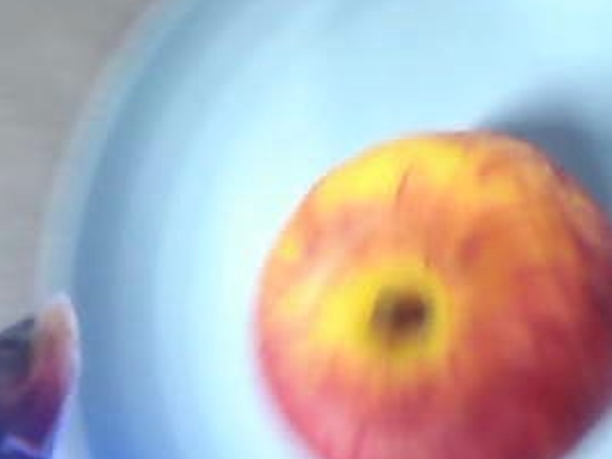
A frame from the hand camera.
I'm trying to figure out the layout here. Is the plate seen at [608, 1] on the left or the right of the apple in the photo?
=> right
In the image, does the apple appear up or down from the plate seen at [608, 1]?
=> down
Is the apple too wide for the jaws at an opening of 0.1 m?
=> no
